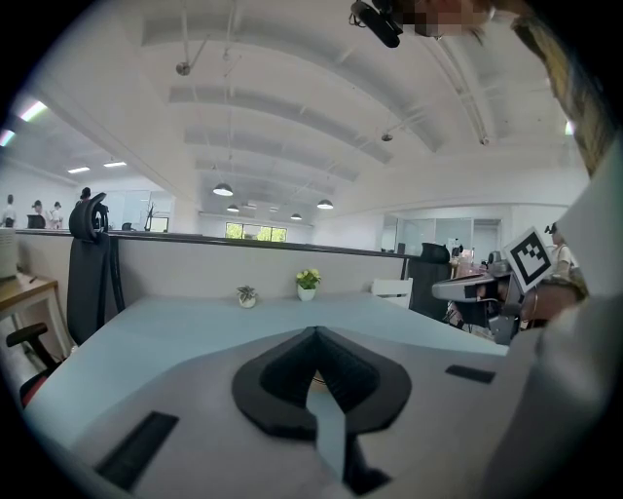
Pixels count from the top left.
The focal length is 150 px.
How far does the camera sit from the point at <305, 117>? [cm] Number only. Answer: 258.7
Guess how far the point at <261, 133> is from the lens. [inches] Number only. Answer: 120.2
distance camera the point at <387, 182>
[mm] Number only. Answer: 3736
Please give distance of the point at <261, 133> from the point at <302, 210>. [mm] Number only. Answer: 3299
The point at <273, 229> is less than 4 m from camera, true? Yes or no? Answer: no
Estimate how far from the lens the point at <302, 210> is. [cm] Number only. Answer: 594.8
